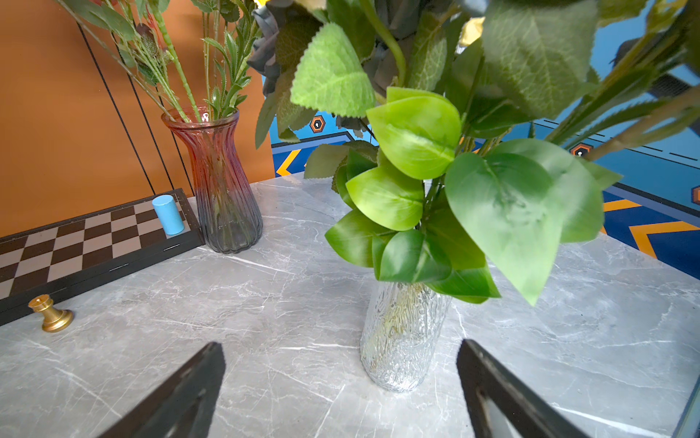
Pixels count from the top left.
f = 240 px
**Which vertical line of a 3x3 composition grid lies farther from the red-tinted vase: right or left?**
Right.

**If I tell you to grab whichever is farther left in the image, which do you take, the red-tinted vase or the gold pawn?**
The gold pawn.

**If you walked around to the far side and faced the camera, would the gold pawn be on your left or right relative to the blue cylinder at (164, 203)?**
Right.

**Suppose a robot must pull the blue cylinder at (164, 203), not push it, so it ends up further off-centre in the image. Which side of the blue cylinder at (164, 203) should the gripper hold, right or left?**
Left.

